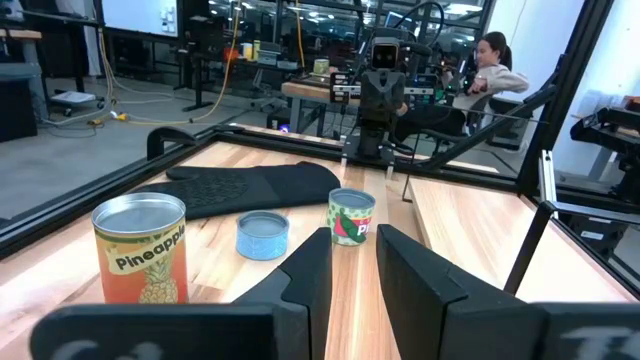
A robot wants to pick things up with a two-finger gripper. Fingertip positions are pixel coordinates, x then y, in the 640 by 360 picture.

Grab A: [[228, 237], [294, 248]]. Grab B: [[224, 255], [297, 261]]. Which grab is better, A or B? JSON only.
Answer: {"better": "A", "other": "slips"}

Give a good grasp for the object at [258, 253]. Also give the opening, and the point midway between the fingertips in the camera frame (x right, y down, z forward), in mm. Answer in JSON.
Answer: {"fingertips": [[228, 239], [295, 242]], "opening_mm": 84, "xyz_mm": [-77, 73, 409]}

